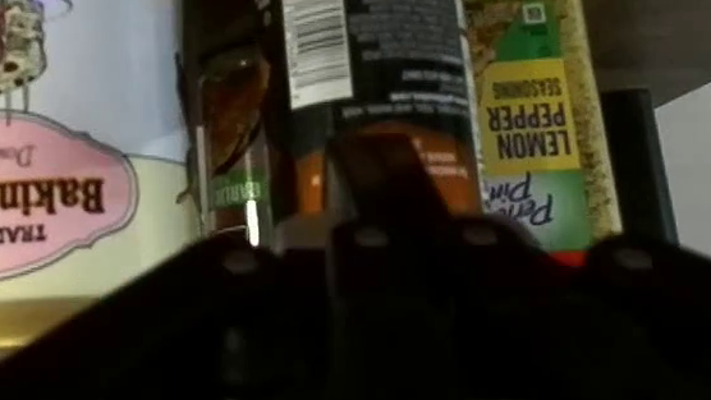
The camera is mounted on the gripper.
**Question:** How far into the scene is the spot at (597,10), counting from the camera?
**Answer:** 322 millimeters

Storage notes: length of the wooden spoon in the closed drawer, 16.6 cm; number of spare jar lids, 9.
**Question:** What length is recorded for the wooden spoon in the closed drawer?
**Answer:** 16.6 cm

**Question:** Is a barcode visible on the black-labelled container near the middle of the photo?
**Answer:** Yes, a barcode is visible on that container.

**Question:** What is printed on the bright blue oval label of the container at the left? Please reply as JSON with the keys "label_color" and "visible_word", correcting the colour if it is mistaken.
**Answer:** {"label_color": "pink, not bright blue", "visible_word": "Baking"}

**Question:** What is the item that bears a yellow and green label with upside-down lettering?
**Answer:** A container of lemon pepper seasoning

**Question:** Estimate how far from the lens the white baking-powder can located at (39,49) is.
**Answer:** 179 millimeters

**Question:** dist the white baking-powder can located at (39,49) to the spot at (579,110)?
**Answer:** 144 millimeters

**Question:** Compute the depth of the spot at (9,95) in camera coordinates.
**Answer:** 177 millimeters

